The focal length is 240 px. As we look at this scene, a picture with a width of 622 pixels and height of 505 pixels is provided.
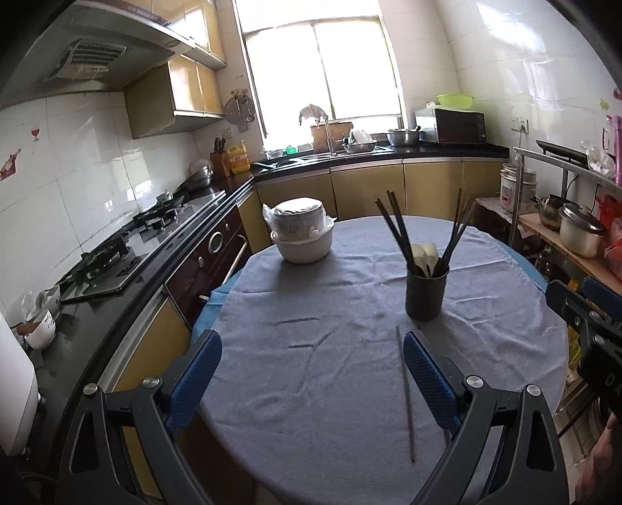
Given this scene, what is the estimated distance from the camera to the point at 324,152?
1612mm

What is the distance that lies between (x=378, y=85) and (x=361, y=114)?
31.5cm

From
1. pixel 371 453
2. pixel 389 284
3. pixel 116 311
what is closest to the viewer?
pixel 371 453

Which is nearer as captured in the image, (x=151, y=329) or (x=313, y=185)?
(x=151, y=329)

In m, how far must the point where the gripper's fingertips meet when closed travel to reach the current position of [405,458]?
0.261

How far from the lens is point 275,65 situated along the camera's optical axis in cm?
137.0

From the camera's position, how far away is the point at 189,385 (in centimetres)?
7.6

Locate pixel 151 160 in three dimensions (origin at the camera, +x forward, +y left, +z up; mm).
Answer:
(1097, 956, 638)

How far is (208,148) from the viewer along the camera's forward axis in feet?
5.349

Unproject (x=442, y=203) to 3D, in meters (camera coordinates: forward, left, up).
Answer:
(1.313, -0.836, 0.402)

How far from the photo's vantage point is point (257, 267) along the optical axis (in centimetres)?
71.0

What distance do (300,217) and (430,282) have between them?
1.182 ft

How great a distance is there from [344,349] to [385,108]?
1.912 m

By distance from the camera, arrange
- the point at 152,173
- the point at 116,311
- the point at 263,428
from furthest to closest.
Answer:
1. the point at 152,173
2. the point at 116,311
3. the point at 263,428

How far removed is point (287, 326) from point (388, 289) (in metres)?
0.236

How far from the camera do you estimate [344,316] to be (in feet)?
1.554

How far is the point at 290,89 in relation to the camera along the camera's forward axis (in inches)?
58.63

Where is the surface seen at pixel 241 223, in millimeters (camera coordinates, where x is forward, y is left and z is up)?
(997, 297, 189)

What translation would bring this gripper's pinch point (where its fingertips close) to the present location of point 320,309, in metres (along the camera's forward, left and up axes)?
(0.373, -0.022, -0.056)

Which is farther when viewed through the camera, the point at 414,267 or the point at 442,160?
the point at 442,160

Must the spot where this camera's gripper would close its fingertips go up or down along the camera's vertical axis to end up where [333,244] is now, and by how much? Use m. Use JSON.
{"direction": "up", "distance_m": 0.106}

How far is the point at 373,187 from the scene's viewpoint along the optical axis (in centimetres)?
128.6

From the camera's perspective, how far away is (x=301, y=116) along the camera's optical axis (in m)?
1.353

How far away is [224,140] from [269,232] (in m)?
0.847

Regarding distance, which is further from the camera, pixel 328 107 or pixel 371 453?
pixel 328 107

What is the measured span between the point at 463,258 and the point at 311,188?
95.1 centimetres

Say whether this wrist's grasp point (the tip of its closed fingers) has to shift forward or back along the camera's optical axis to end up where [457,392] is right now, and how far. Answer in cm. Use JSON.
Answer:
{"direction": "back", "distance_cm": 6.7}
